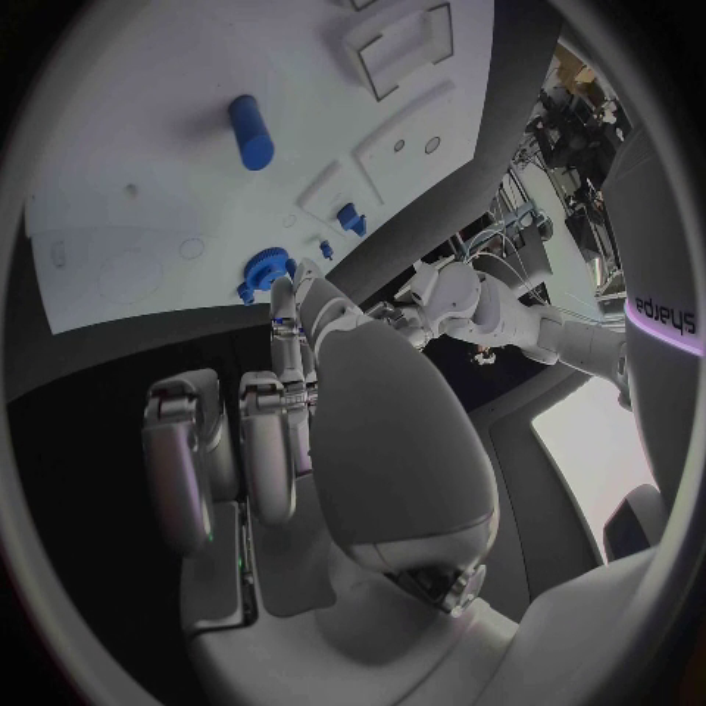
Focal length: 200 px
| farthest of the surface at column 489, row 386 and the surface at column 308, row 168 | the surface at column 489, row 386 |
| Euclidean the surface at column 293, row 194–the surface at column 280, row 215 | 2.3cm |
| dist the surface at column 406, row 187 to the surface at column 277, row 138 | 19.4cm |
